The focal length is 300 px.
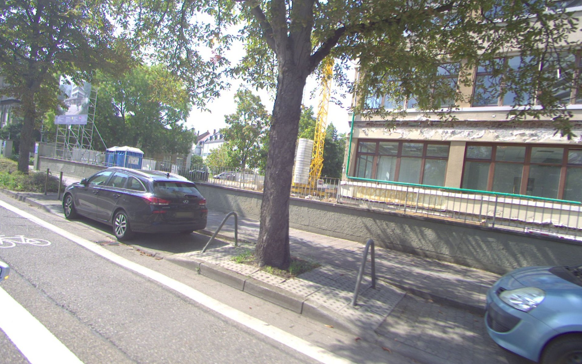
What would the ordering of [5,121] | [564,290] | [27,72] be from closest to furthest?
[564,290], [27,72], [5,121]

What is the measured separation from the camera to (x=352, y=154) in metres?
18.6

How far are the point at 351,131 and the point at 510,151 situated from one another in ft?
27.1

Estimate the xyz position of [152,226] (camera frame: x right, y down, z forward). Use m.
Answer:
(-2.77, 0.85, 6.05)

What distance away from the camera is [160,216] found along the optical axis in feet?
20.5

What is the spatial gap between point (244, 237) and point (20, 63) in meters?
14.0

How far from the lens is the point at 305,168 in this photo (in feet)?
115

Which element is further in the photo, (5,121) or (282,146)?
(5,121)

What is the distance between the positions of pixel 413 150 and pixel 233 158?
34.3 metres

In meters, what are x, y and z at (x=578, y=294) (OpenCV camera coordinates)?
(2.69, 1.01, 2.78)

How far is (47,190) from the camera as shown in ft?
36.9

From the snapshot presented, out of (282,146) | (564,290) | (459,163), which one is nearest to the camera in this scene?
(564,290)

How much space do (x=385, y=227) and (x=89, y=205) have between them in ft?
24.6

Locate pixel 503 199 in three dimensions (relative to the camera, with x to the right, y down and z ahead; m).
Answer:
(10.06, 0.79, 14.17)

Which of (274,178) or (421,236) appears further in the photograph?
(421,236)

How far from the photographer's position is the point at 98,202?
698cm

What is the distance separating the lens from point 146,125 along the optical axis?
40.9 meters

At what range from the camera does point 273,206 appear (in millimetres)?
4963

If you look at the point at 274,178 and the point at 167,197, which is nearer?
the point at 274,178

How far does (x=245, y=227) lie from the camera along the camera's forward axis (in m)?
9.06

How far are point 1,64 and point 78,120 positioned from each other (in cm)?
840

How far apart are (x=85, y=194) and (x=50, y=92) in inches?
386

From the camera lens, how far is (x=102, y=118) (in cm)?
3508
